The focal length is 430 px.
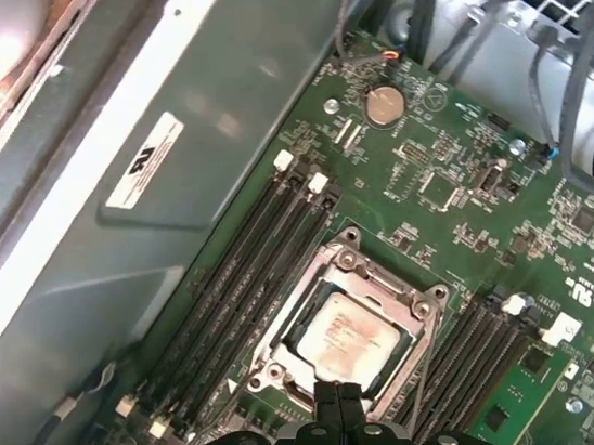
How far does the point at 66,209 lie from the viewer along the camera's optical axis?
8.3cm

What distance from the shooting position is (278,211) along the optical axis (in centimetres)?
22.6

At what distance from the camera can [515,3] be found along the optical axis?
0.770 ft

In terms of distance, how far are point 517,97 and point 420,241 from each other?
0.101m

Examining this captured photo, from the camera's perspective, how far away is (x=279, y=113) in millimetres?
224

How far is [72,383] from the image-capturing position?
0.185 m

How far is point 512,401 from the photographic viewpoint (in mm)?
201

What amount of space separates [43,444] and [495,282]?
225mm

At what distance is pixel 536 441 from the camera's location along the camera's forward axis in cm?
21.9

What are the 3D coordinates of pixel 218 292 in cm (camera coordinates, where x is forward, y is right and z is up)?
(22.9, -4.1, -3.7)

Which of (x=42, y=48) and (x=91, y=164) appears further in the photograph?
(x=42, y=48)

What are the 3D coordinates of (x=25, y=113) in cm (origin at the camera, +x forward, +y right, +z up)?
(8.2, -5.1, 2.1)

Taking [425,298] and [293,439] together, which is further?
[425,298]

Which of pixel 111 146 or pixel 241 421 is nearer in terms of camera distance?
pixel 111 146

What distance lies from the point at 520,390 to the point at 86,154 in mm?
210

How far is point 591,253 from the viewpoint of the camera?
221mm

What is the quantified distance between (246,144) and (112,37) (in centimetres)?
12.2
